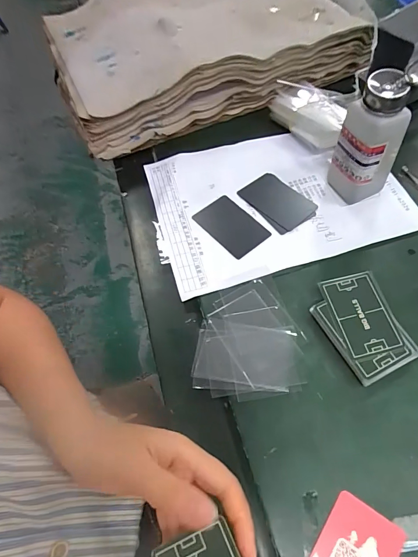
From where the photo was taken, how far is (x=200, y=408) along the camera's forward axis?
0.31 meters

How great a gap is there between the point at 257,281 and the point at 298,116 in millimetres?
240

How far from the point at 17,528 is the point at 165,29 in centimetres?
53.4

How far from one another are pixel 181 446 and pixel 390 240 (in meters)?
0.30

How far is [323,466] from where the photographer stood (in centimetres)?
26.9

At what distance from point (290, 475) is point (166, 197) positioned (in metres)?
0.33

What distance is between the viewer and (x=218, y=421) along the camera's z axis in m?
0.30

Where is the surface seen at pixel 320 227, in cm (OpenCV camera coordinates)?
(13.0, -5.7, 39.5)

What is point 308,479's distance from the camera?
0.868 ft

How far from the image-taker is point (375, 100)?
321 millimetres

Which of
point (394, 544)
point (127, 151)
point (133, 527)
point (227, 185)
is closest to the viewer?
point (394, 544)

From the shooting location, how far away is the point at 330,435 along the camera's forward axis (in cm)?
27.9

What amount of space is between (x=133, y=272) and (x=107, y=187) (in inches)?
18.28

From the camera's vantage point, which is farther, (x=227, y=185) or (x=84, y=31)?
(x=84, y=31)

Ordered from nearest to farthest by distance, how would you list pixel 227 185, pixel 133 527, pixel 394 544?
pixel 394 544 < pixel 133 527 < pixel 227 185

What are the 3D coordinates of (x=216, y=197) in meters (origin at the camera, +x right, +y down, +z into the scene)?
(0.012, -0.097, 0.435)

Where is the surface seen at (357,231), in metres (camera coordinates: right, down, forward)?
(0.169, -0.052, 0.383)

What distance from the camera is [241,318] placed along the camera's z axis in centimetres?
34.5

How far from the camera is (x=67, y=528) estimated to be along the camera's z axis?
0.886ft

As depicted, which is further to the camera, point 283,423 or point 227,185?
point 227,185

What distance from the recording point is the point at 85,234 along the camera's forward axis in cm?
144.9

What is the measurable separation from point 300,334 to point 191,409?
4.89 inches

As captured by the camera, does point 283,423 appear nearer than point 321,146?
Yes
